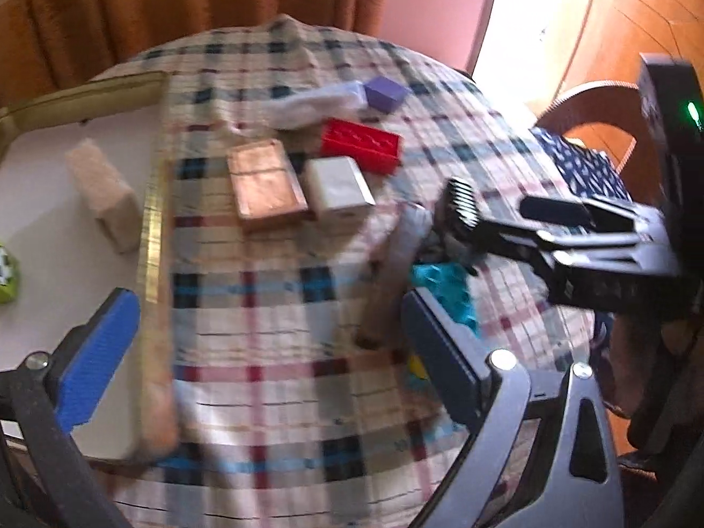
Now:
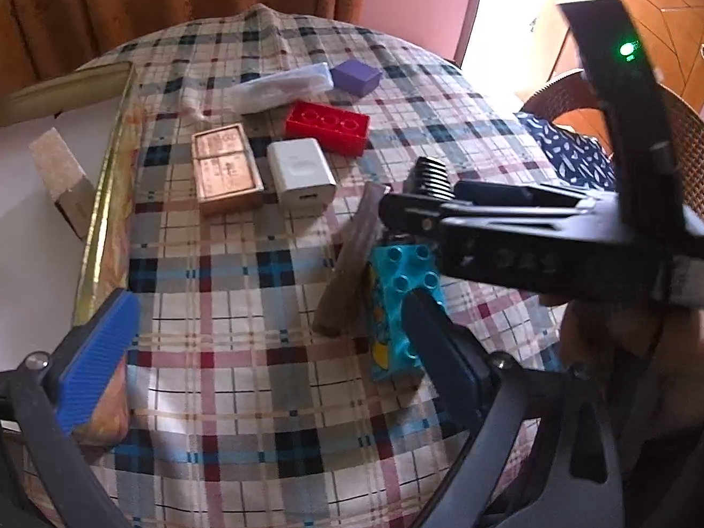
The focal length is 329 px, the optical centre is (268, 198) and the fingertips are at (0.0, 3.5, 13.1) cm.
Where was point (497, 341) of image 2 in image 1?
[518, 351]
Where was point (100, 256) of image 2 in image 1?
[154, 275]
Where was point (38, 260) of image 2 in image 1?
[75, 273]
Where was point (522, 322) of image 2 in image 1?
[539, 333]
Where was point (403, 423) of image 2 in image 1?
[436, 427]
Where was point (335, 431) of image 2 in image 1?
[375, 437]
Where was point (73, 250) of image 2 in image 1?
[112, 264]
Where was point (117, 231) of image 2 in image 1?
[164, 248]
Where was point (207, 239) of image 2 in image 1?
[249, 255]
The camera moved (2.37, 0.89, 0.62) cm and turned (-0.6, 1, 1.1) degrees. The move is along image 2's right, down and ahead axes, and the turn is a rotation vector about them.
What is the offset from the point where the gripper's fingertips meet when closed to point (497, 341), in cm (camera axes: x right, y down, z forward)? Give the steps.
Match in image 1: (518, 351)
Lens distortion: too large to triangulate
Estimated depth ≈ 14.6 cm
Right of the camera ≈ 13.5 cm
Down from the camera ≈ 8.4 cm
From the fingertips = (right, down, depth) − fingertips = (13.5, 8.4, 14.6) − (0.0, 3.5, 13.1) = (13.5, 4.9, 1.5) cm
Between the fingers? no
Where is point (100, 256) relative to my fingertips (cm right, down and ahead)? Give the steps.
Match in image 1: (154, 275)
Lens distortion: too large to triangulate
Estimated depth ≈ 14.1 cm
Right of the camera ≈ -8.1 cm
Down from the camera ≈ 2.8 cm
From the fingertips = (right, down, depth) − fingertips = (-8.1, 2.8, 14.1) − (0.0, 3.5, 13.1) = (-8.1, -0.7, 1.0) cm
Between the fingers? no
